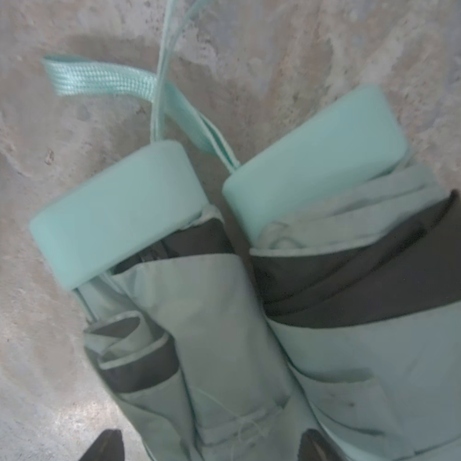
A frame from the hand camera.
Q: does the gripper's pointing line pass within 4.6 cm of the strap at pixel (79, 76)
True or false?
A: False
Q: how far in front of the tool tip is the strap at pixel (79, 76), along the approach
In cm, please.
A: Around 5.9 cm to go.
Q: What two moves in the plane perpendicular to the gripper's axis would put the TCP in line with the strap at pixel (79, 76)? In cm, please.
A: Move the gripper 4.5 cm left and 9.5 cm up.
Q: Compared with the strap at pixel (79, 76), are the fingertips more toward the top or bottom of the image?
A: The fingertips are nearer the bottom of the image than the strap at pixel (79, 76).
